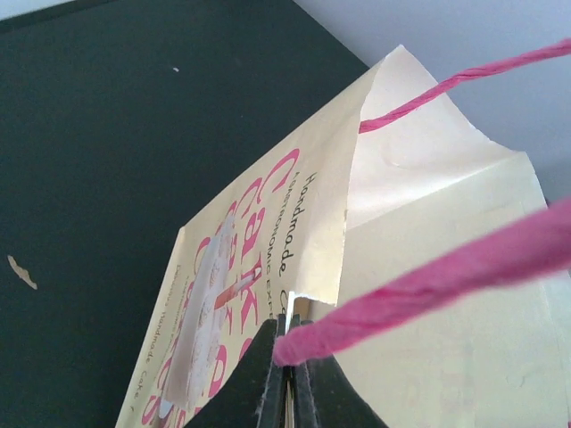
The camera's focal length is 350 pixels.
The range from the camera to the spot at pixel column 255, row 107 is 50.3 cm.
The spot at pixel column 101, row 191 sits 37.5 cm from the camera.
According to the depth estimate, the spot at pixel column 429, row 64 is 62.4 cm from the camera.
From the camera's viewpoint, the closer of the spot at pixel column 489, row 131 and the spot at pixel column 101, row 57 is the spot at pixel column 101, row 57.
